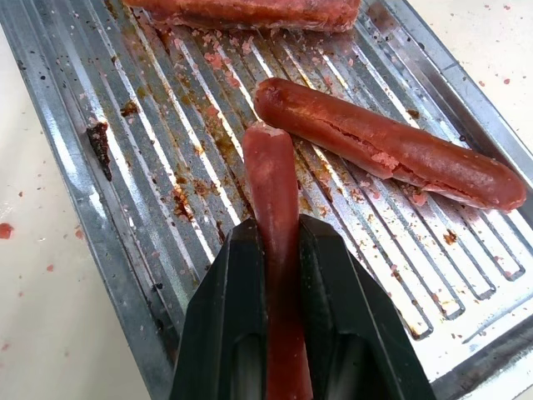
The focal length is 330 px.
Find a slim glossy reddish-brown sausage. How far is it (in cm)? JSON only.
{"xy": [389, 149], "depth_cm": 10.3}
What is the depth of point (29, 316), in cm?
9.5
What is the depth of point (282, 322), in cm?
8.5
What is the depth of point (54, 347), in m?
0.093
